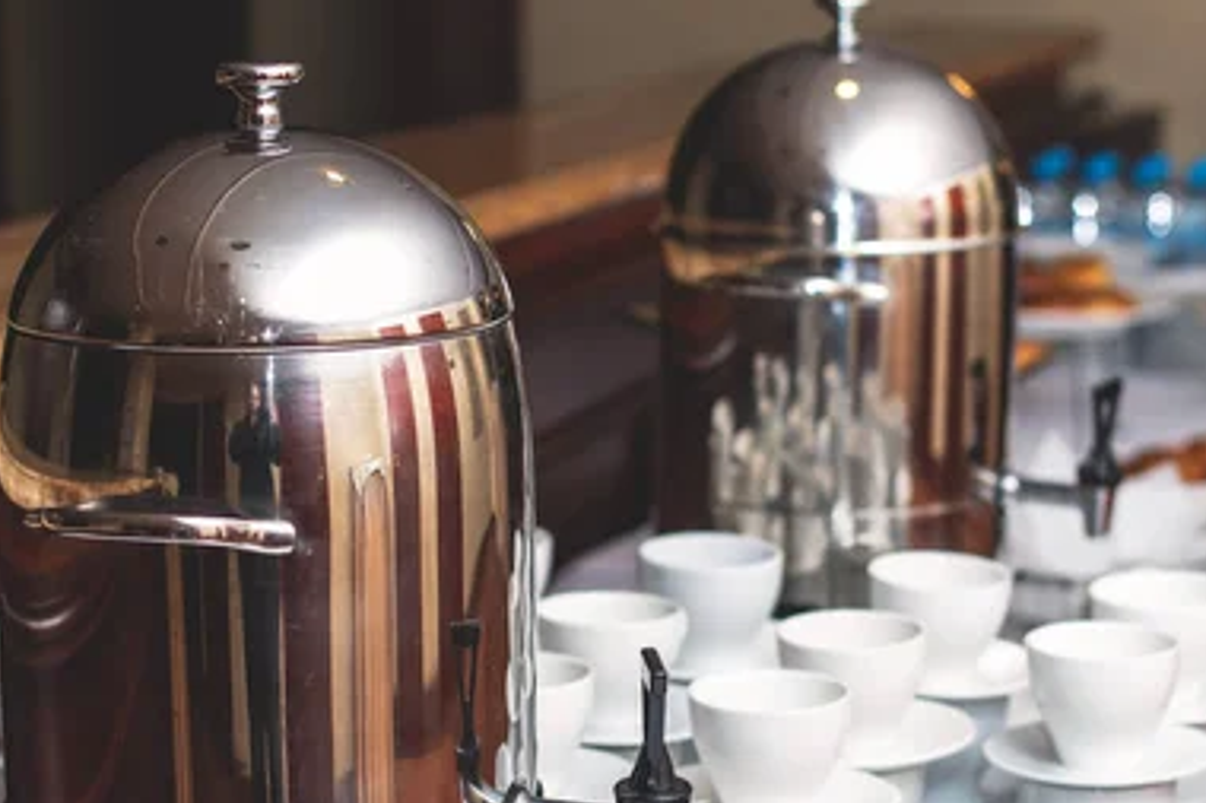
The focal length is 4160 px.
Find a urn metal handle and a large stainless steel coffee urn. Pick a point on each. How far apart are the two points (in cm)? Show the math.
Urn metal handle: at (166, 525), depth ≈ 210.9 cm
Large stainless steel coffee urn: at (845, 315), depth ≈ 296.9 cm
Difference across the image ≈ 38.4 cm
Depth difference = 296.9 − 210.9 = 86.0 cm
Distance = √(difference across the image² + depth difference²) = √(38.4² + 86.0²) = 94.2 cm
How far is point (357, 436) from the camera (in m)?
2.14
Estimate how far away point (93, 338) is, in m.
2.14
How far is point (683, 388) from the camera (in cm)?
305.6
